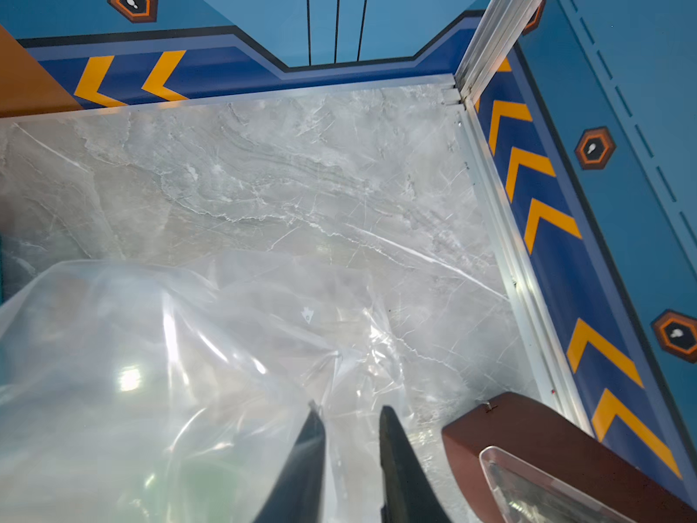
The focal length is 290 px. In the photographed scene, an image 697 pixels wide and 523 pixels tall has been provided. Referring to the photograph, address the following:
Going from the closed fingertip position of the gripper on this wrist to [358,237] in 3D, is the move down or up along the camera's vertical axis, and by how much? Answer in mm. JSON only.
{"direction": "up", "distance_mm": 79}

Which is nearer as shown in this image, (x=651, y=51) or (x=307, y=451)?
(x=307, y=451)

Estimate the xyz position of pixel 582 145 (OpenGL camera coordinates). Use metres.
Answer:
(0.279, 0.129, -0.341)

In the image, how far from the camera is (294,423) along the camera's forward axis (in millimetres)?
323

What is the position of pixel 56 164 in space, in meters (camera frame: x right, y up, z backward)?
(-0.366, 0.113, -0.371)

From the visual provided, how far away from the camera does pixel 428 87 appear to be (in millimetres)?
460

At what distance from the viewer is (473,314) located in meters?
0.374

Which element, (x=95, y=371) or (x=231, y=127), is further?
(x=231, y=127)

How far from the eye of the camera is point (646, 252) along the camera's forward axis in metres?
0.295

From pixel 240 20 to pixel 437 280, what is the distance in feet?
1.270

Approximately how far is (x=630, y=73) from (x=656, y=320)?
0.234 metres

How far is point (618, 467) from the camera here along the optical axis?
0.664 feet

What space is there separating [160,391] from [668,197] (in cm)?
53.6

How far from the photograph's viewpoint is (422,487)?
2.53 inches

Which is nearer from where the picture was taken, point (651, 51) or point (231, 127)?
point (651, 51)

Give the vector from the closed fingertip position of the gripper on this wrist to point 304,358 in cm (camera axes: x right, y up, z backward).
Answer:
(-5.3, -5.5, -24.4)

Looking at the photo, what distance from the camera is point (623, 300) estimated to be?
0.326 m

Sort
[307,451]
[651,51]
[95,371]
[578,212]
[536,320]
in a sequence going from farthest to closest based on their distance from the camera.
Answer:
[536,320], [578,212], [95,371], [651,51], [307,451]

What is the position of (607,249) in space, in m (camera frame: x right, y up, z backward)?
(0.301, 0.013, -0.334)

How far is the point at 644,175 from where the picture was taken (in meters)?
0.284

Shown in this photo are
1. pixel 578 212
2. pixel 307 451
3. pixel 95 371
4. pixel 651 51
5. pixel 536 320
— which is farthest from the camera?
pixel 536 320

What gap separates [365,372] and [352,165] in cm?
25.6

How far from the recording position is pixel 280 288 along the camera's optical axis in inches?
14.07

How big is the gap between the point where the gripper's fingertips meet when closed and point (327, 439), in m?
0.265

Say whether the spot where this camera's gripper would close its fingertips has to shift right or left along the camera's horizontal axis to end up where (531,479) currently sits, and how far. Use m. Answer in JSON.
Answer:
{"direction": "right", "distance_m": 0.143}

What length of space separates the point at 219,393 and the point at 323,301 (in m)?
0.145

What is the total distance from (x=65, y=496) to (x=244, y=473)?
0.163 m
